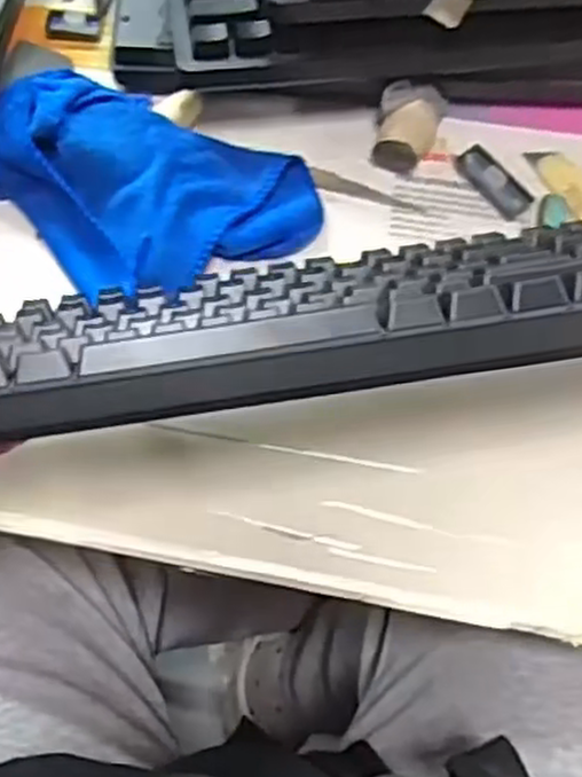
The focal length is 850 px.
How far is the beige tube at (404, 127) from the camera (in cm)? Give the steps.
Edges: (420, 84), (397, 174)
Real span ≈ 5.6 cm
Span in pixels = √((420 − 397)² + (174 − 84)²) = 93 px
Depth = focal length × real span ÷ span in pixels = 850 × 5.6 ÷ 93 = 51.2 cm
